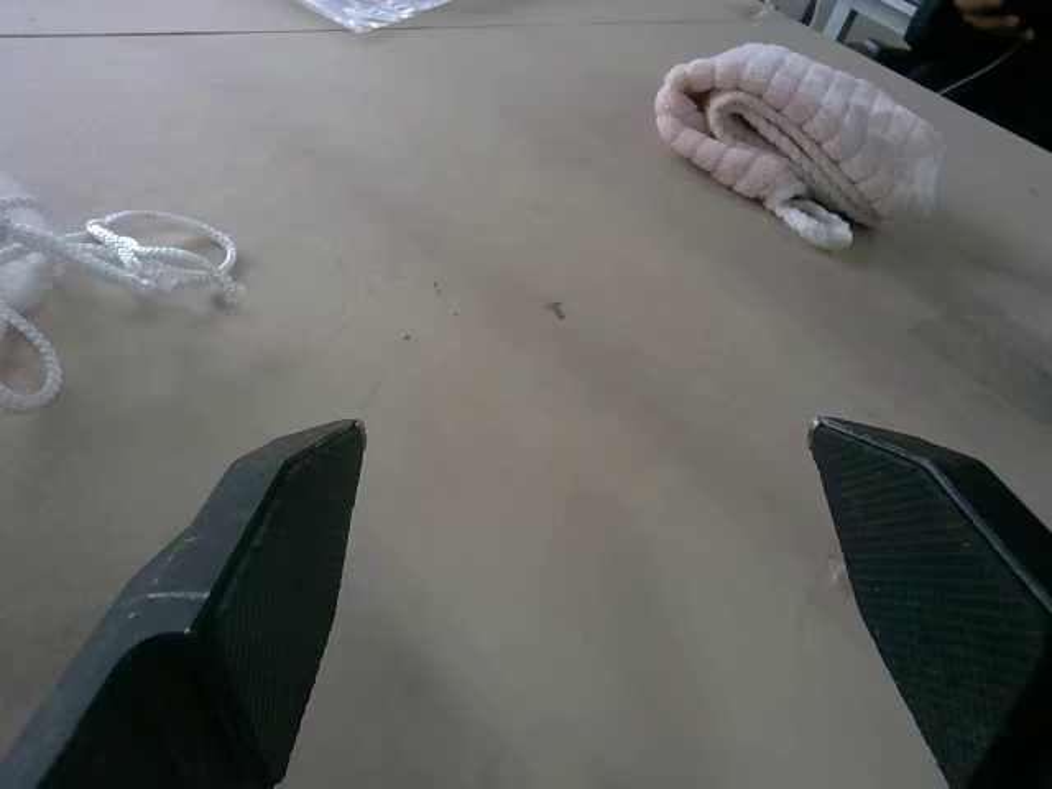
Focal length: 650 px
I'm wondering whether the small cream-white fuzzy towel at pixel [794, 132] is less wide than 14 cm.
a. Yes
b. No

a

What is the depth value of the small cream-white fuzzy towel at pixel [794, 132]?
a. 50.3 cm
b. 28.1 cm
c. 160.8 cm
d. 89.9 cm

b

